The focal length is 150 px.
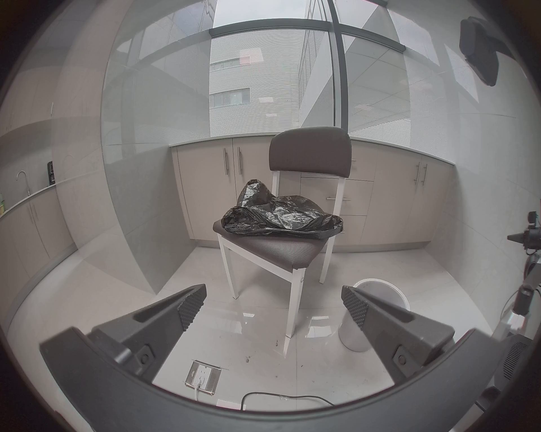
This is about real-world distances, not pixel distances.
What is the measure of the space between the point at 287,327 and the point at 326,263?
1.232ft

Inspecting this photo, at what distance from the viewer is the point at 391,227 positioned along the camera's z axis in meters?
0.849

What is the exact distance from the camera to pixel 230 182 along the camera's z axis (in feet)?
2.720

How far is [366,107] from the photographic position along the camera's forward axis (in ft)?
3.015

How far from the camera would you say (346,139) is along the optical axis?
1.584ft

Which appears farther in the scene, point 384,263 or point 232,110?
point 232,110

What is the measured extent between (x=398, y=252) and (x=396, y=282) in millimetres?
378

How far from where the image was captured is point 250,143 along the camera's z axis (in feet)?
2.405

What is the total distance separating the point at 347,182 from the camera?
0.770m

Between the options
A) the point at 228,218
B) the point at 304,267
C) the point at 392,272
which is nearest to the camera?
the point at 304,267

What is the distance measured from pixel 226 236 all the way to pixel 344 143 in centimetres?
55.5

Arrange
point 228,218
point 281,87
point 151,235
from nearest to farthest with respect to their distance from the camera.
point 228,218
point 151,235
point 281,87

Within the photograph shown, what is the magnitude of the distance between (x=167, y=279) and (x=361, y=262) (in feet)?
4.280

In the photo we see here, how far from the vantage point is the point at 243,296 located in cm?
71.2

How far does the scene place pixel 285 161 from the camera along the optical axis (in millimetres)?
661

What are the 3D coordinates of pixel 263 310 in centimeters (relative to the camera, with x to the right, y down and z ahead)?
(-3.4, 45.9, 63.7)

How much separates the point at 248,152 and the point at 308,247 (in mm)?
613

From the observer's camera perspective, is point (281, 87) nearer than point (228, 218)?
No

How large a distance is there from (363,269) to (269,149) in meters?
0.945

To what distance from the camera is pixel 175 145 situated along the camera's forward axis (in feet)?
2.443

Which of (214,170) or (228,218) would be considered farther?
(214,170)

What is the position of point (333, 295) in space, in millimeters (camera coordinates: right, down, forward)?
(339, 427, 695)

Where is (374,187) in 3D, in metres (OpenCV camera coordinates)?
(0.624, -0.177, 0.757)
